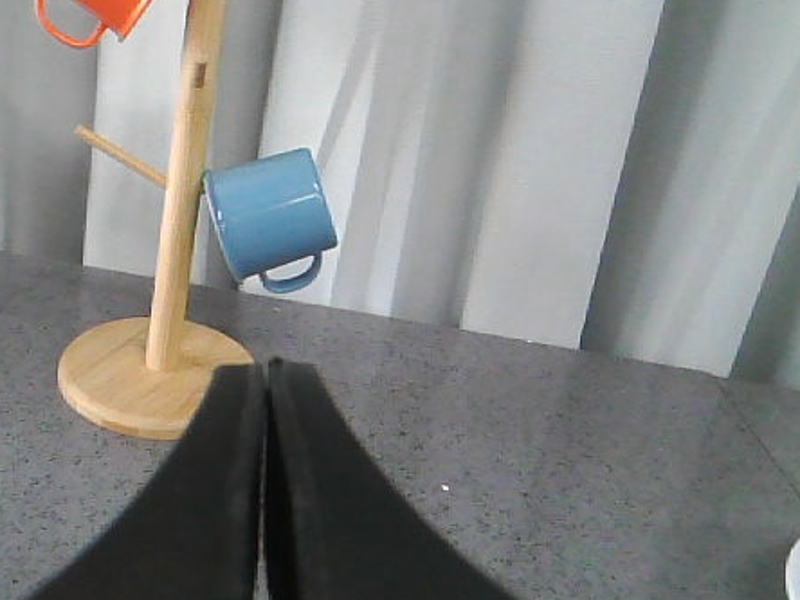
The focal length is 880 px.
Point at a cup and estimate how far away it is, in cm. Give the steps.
Pixel: (271, 215)
Opposite edges: (218, 240), (329, 209)
Apparent size = √((329 - 218)² + (240 - 209)²) = 115 px
Actual size ≈ 6.9 cm
Distance from the camera = focal length · actual size / apparent size = 880 · 6.9 / 115 = 52.8 cm
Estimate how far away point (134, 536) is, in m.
0.07
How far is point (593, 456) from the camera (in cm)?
57.4
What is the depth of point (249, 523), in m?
0.08
